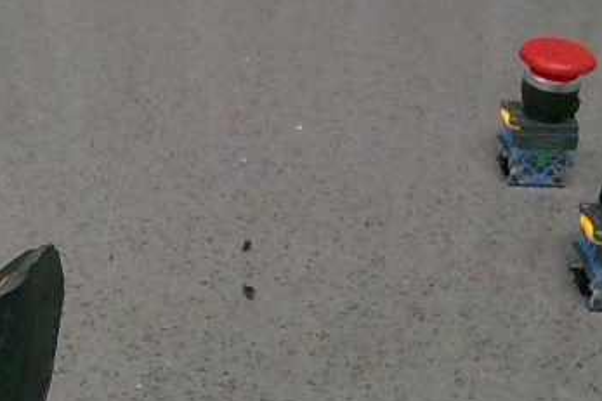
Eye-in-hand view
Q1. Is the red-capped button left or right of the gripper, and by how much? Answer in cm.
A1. The side offset from the fingertips to the red-capped button works out to 13.4 centimeters to the right.

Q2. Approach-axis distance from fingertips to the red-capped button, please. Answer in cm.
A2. In the gripper's forward direction, the gap from the tips to the red-capped button measures 24.1 centimeters.

